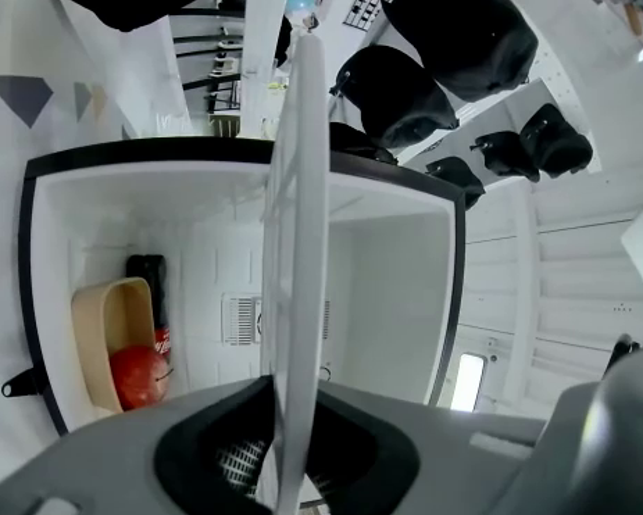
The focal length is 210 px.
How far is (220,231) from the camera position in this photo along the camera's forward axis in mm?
315

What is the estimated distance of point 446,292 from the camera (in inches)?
8.78

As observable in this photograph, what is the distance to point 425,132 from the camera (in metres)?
0.40

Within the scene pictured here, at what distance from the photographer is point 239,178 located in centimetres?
15.7

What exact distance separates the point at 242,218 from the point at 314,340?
0.848 feet

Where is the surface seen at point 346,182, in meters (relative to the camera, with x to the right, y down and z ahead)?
(0.023, -0.066, 0.182)

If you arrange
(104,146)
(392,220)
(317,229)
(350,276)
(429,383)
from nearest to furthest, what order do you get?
(317,229), (104,146), (429,383), (392,220), (350,276)

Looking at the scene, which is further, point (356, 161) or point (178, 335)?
point (178, 335)

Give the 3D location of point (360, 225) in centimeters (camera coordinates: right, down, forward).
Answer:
(6.3, -5.1, 33.9)

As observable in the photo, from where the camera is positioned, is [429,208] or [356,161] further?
[429,208]

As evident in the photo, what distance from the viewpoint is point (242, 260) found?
1.084ft

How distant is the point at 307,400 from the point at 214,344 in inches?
12.14

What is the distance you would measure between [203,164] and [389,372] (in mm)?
328

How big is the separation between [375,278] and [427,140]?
40.5cm

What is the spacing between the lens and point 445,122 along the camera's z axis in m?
0.36

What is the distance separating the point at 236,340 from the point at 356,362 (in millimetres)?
217

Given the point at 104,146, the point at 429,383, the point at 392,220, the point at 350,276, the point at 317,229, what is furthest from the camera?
the point at 350,276

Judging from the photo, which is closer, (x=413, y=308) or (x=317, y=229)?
(x=317, y=229)

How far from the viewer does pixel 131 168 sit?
0.11 meters

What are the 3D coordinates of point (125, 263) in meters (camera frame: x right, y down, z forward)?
(-0.277, 0.002, 0.222)

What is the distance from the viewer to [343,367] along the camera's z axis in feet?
1.27

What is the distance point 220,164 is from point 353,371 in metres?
0.38

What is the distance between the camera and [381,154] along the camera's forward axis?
0.54 meters
